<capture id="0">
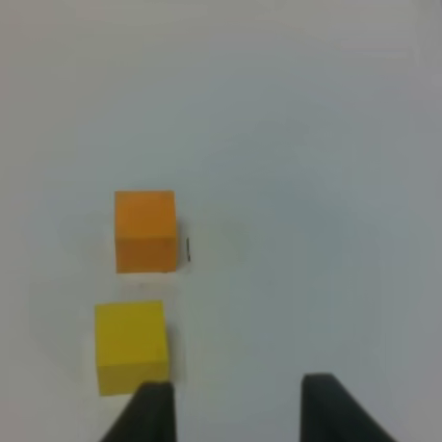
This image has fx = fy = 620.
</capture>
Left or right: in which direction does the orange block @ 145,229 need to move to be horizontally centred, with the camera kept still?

right

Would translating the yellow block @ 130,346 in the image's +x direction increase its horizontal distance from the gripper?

no

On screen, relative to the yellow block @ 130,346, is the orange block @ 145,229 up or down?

up

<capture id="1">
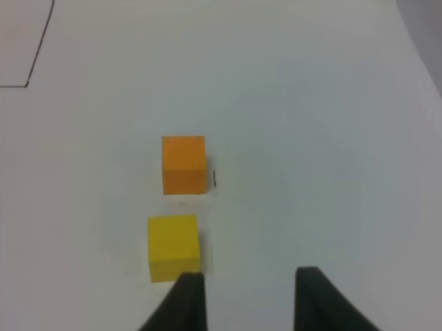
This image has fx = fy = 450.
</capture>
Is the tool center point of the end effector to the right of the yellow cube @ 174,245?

yes

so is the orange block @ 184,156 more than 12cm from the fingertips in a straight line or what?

yes

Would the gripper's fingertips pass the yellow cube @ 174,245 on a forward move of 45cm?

yes

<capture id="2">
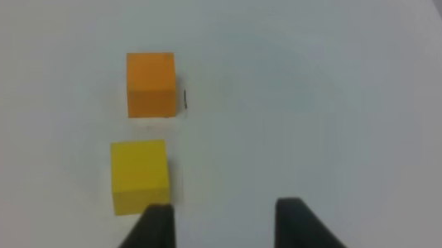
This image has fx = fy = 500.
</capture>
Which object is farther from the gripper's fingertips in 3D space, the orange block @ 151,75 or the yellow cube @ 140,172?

orange block

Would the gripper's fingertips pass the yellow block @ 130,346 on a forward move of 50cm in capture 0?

yes

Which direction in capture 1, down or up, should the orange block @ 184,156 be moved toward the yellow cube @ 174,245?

down

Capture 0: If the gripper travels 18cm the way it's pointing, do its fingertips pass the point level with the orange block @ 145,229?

no

